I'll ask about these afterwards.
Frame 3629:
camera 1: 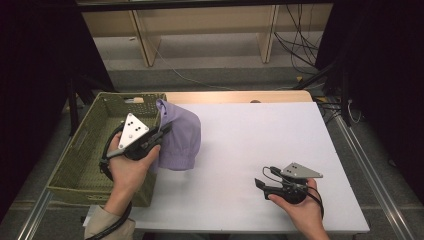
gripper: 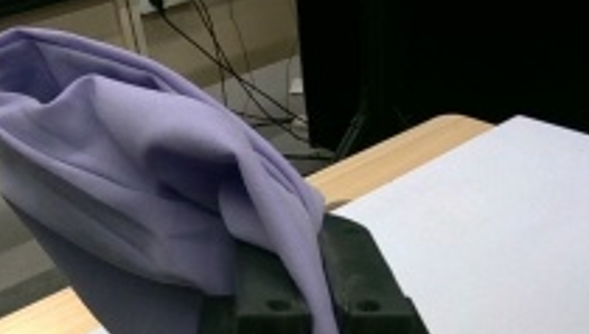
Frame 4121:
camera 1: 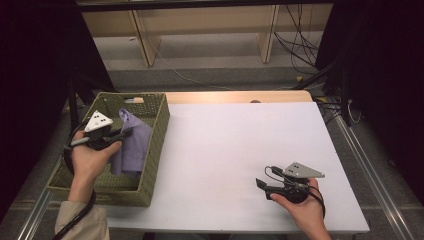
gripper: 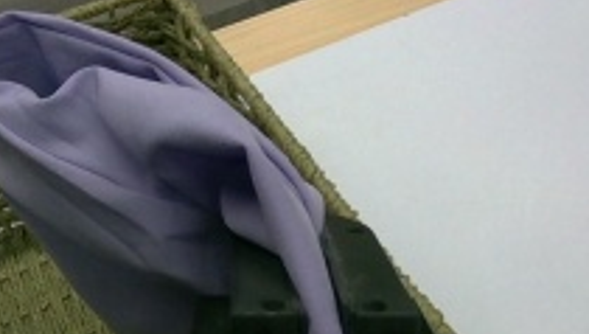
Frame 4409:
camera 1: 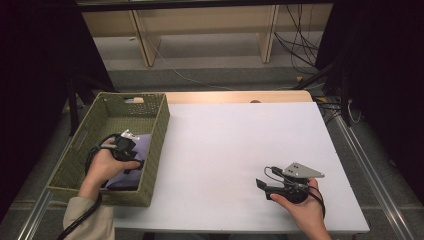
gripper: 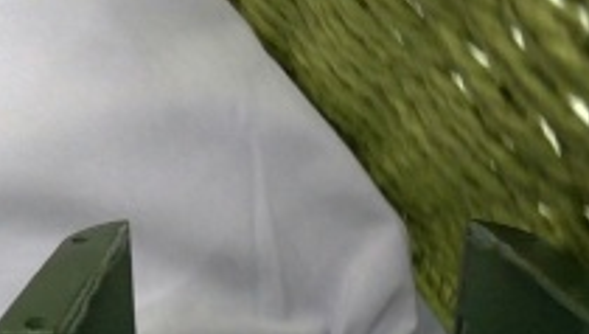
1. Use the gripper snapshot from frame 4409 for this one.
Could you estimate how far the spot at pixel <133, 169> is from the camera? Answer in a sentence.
Measured from the camera, the spot at pixel <133, 169> is 0.148 m away.
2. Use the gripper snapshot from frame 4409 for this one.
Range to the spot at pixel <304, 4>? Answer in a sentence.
Seen from the camera, the spot at pixel <304, 4> lies at a depth of 0.127 m.
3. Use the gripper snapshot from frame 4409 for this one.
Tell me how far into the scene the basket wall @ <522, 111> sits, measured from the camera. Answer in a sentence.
Along the camera's viewing axis, the basket wall @ <522, 111> is 0.090 m out.
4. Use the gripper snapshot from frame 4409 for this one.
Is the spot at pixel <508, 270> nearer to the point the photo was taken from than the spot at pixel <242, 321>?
Yes
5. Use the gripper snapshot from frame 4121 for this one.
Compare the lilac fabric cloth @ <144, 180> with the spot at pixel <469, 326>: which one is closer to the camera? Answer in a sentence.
Comparing the lilac fabric cloth @ <144, 180> with the spot at pixel <469, 326>, the nearer to the camera is the lilac fabric cloth @ <144, 180>.
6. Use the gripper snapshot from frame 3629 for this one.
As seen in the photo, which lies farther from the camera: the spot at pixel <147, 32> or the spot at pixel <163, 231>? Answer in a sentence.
Of the spot at pixel <147, 32> and the spot at pixel <163, 231>, the one farther from the camera is the spot at pixel <147, 32>.
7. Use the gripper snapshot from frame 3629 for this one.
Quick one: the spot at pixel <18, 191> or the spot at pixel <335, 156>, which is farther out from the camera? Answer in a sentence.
When the spot at pixel <335, 156> and the spot at pixel <18, 191> are compared by camera distance, the farther is the spot at pixel <335, 156>.
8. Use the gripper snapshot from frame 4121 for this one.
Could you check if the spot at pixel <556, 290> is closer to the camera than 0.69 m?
Yes
